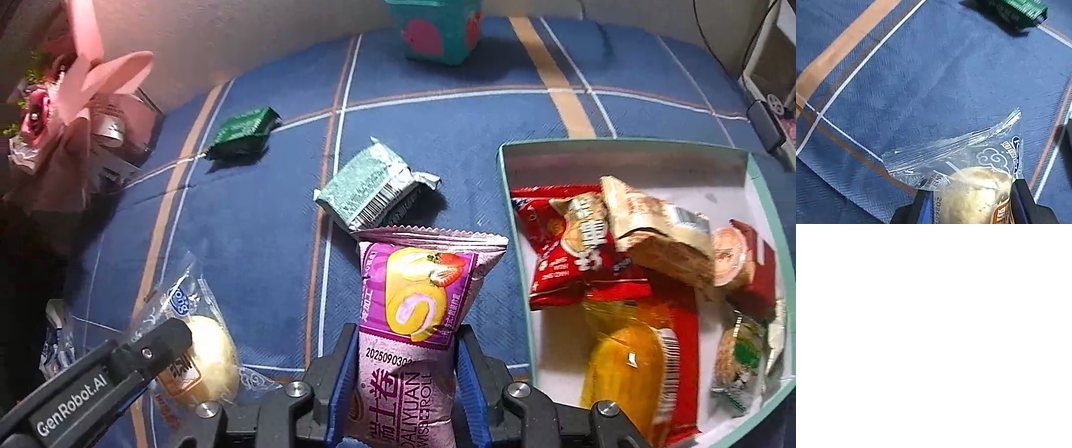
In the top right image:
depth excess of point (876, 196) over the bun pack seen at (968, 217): 85 mm
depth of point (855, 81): 222 mm
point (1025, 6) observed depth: 246 mm
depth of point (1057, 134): 221 mm
